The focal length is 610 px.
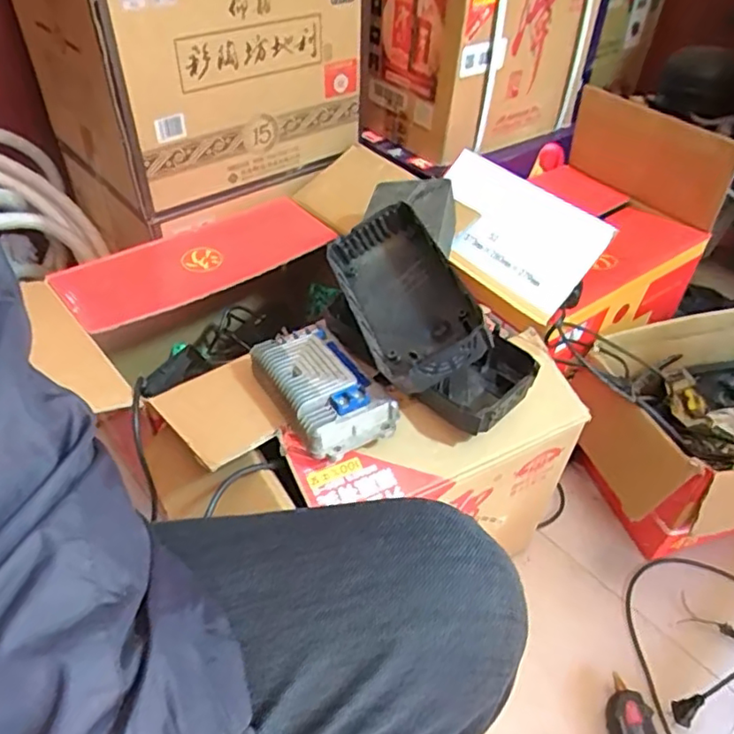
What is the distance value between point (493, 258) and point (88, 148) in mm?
596

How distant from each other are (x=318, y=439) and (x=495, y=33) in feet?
1.959

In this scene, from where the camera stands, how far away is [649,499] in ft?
2.470

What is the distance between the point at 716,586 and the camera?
0.804 m

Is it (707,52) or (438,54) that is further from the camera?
(707,52)

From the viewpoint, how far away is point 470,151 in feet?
2.771

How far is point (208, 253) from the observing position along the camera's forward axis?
0.841 meters

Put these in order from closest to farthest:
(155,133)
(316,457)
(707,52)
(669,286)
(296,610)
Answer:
(296,610), (316,457), (155,133), (669,286), (707,52)

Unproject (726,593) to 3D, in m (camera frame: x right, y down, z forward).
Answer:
(0.467, 0.295, 0.796)

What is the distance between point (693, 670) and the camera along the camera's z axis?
29.09 inches

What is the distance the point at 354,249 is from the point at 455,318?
0.161 m

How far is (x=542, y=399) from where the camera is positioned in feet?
2.010

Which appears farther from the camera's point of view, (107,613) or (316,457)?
(316,457)

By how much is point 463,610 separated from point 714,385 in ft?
2.969

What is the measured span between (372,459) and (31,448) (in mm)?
362

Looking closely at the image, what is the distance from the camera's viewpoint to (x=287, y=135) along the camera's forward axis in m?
0.900

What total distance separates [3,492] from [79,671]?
0.076m

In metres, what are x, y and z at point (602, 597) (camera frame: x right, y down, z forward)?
(0.311, 0.304, 0.809)

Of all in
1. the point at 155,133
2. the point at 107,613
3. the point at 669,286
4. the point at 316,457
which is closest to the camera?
the point at 107,613

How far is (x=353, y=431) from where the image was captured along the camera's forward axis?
1.816 ft

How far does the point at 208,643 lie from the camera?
0.249 meters

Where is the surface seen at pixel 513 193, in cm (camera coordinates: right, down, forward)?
(19.4, -23.1, 81.3)

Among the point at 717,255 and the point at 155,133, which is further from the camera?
the point at 717,255
